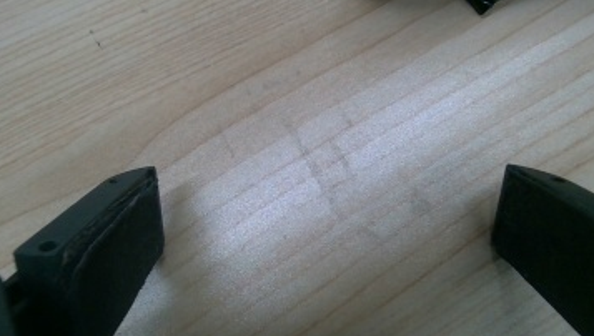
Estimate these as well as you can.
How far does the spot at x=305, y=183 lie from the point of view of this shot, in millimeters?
107 mm, roughly.
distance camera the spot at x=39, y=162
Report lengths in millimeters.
111 mm or so.
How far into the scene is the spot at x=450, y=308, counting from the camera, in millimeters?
The camera is 97 mm from the spot at x=450, y=308.
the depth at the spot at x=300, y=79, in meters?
The spot at x=300, y=79 sits about 0.115 m away.
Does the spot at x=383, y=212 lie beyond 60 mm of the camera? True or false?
true
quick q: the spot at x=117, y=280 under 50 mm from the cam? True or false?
false
